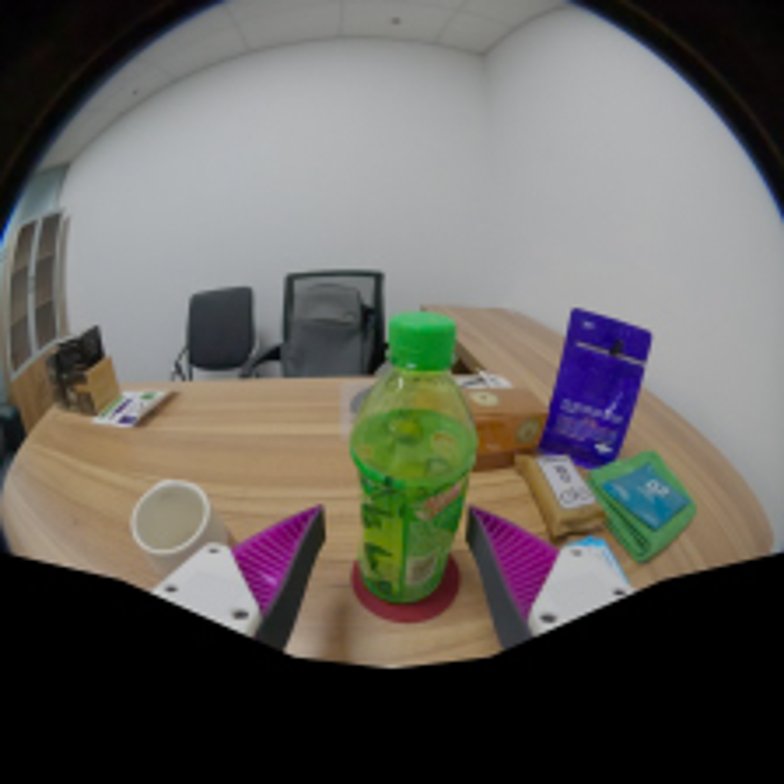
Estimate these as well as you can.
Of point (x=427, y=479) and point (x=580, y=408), point (x=580, y=408) is lower.
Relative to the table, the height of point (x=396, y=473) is 145mm.
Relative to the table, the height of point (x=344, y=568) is 0mm.
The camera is 231mm above the table.
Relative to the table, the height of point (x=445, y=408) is 170mm.
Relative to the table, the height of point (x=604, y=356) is 141mm.
